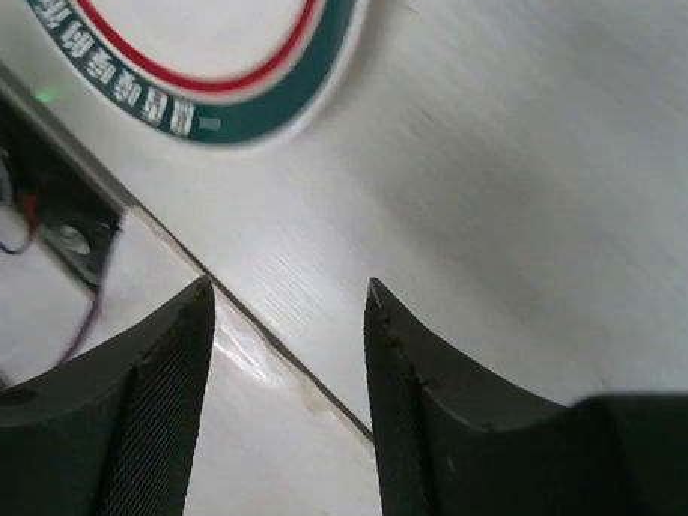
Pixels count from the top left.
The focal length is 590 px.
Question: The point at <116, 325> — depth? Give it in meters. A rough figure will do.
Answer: 0.39 m, roughly.

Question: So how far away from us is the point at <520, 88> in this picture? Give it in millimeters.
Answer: Estimated at 165 mm.

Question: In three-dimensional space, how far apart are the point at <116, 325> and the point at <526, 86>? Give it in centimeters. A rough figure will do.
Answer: It comes to 32 cm.

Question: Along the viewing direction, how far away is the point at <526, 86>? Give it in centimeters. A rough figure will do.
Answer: 16 cm.

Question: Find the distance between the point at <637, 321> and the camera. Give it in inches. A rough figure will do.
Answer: Around 7 in.

